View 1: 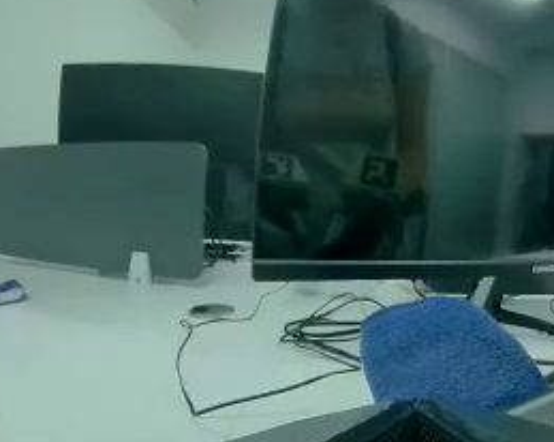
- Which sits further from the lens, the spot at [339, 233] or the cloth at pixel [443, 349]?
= spot at [339, 233]
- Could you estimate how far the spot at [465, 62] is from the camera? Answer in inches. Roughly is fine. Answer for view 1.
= 9
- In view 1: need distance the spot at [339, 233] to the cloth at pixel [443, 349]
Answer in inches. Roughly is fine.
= 6
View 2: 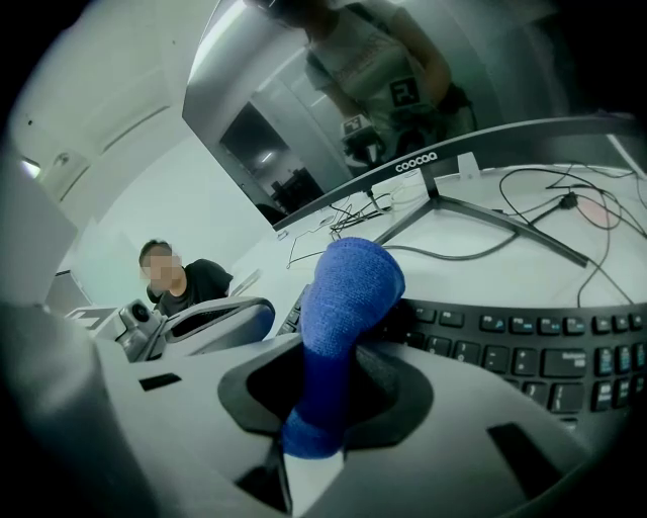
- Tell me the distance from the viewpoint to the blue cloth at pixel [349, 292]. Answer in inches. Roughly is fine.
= 3
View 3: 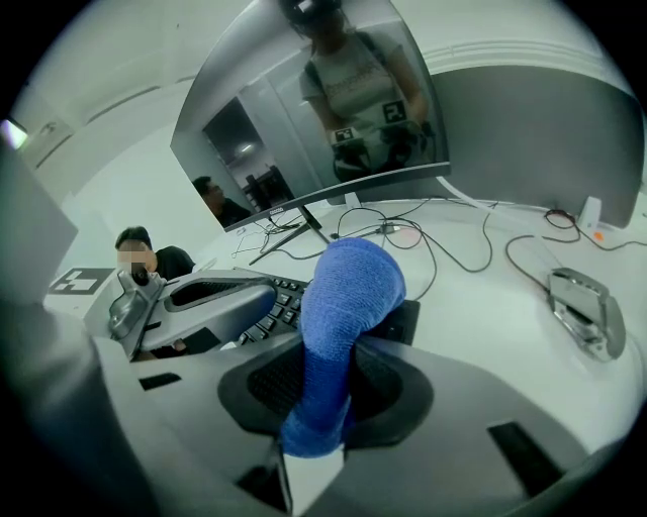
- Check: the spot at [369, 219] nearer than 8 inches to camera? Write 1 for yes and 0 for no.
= 0
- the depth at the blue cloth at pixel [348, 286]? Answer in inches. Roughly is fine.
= 3
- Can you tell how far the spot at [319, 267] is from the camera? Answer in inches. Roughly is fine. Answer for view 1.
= 10
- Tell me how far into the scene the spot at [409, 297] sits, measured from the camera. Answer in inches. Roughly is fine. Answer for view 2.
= 6
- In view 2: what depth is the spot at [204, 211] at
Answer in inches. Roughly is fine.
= 59
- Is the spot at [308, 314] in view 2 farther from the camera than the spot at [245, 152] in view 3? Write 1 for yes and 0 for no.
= 0
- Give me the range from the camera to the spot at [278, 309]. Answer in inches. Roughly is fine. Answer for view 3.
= 7
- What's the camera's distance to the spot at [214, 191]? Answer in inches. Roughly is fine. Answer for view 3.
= 14
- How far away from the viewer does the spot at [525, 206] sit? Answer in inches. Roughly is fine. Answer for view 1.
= 10
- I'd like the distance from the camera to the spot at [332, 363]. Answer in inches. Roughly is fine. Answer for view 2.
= 3
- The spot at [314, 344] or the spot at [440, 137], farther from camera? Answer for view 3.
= spot at [440, 137]
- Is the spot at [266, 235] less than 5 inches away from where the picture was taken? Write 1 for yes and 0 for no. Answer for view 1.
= 0
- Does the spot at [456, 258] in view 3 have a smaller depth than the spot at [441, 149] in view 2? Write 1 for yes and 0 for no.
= 0
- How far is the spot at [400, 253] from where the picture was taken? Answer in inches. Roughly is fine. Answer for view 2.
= 8
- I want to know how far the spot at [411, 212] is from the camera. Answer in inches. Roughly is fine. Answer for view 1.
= 10
